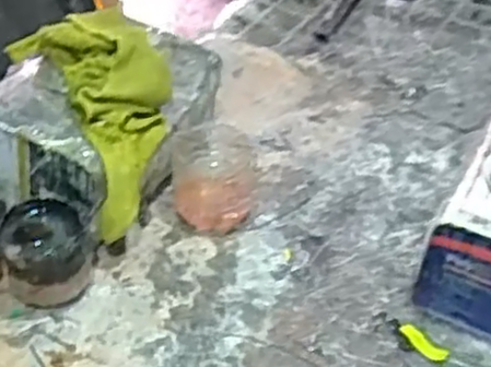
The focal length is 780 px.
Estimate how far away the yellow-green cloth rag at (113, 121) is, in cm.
73.1
